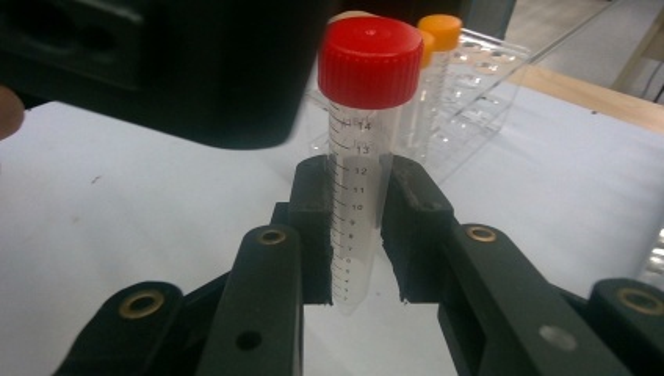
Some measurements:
How much distance separates the camera from pixel (52, 216)? Answer: roughly 24.2 centimetres
I'd like the distance from the camera to pixel (33, 356). Answer: roughly 17.7 centimetres
Please verify whether the lens is less than 71 centimetres from pixel (24, 126). Answer: yep
Let me know the depth of pixel (332, 61). Answer: roughly 6.3 centimetres
depth from camera for pixel (592, 88) Answer: roughly 38.8 centimetres
